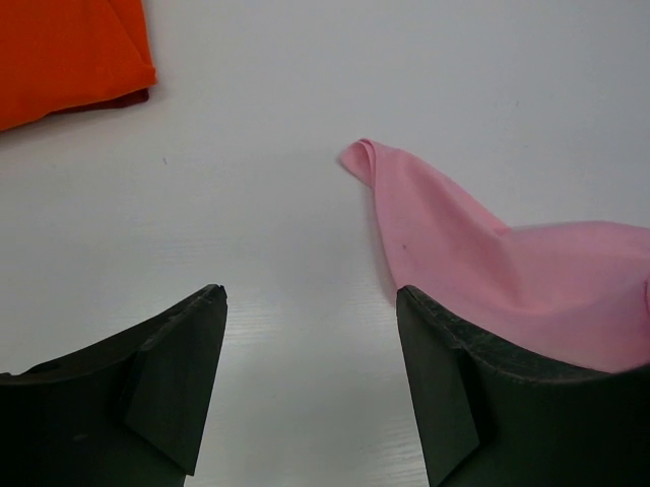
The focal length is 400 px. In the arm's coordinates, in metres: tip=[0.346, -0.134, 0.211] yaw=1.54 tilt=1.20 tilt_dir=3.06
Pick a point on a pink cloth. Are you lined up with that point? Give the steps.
Pink cloth: pixel (561, 289)
Going straight down, the gripper lands at: (291, 338)
Offset right in the picture ~ 0.258 m
Offset up in the picture ~ 0.046 m
Picture right, in the arm's axes = (cos(yaw), sin(yaw)) = (cos(1.54), sin(1.54)) = (0.031, 1.000)
Picture up, in the arm's axes = (-sin(yaw), cos(yaw)) = (-1.000, 0.031)
Move = offset right * picture right + offset up * picture up = 0.258 * (0.031, 1.000) + 0.046 * (-1.000, 0.031) = (-0.038, 0.259) m
Goal = tip + move = (0.346, -0.134) + (-0.038, 0.259) = (0.308, 0.125) m
Length of the move = sqrt((-0.038)**2 + 0.259**2) = 0.262 m
Lined up (within 0.02 m)? 0.262 >= 0.02, so no
